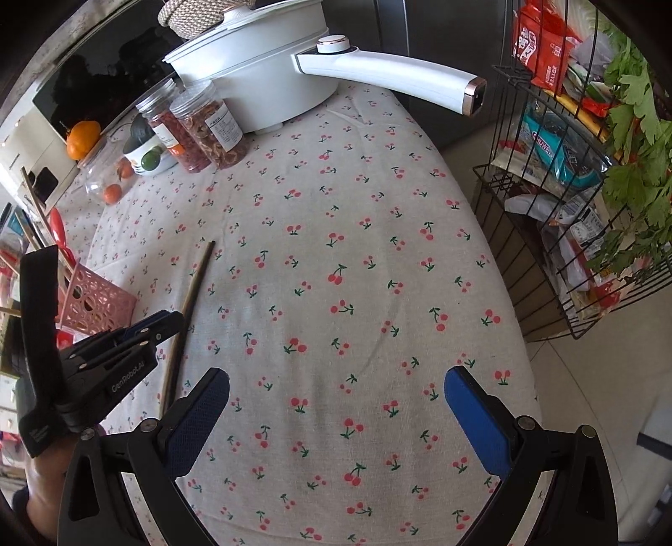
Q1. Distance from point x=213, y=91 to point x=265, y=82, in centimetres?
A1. 6.3 centimetres

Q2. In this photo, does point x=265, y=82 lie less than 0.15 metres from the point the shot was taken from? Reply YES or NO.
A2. NO

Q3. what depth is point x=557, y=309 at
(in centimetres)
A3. 25.5 centimetres

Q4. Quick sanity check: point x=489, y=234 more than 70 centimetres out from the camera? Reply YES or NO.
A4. NO

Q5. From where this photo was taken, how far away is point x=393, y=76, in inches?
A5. 6.4 inches

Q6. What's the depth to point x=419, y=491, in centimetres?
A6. 13.3 centimetres

